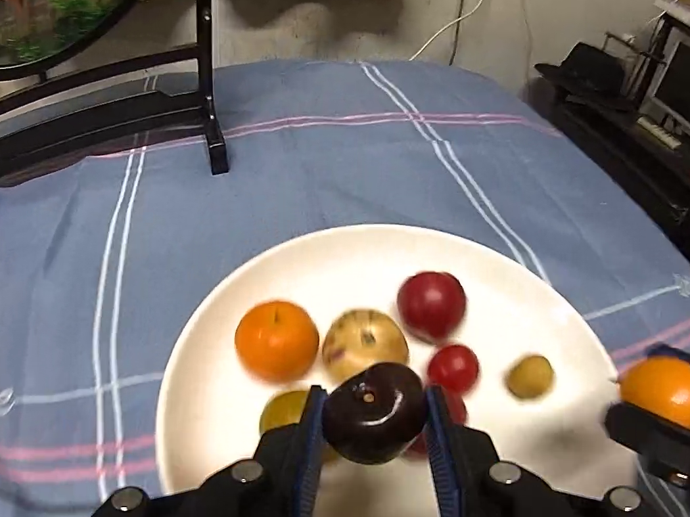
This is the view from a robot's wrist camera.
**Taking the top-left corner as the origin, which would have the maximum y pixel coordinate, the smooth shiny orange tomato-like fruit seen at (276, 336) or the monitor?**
the smooth shiny orange tomato-like fruit

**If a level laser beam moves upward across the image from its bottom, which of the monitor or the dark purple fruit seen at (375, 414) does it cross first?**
the dark purple fruit

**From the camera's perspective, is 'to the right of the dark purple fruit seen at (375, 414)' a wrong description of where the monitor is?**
no

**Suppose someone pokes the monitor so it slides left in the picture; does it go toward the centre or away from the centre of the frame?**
toward the centre

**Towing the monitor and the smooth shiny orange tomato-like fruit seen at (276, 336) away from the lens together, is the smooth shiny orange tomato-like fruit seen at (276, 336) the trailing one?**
yes

